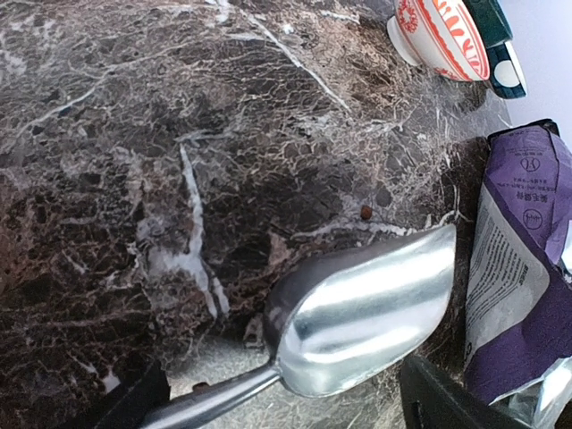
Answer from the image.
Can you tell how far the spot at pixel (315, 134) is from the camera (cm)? 15.7 cm
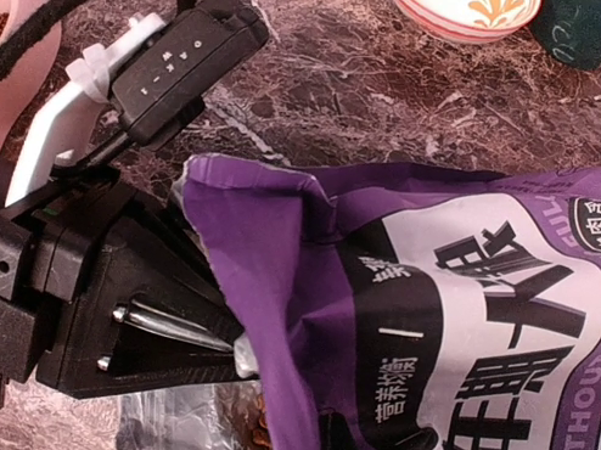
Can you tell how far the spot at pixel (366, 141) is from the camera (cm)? 26.4 cm
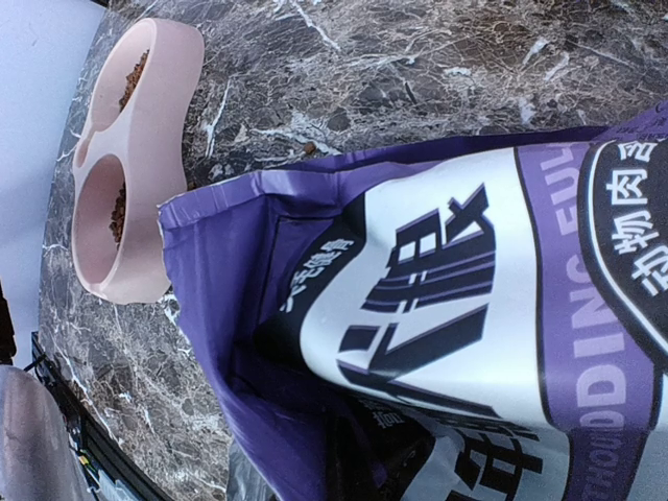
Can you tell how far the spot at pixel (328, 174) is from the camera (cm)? 11.4 cm
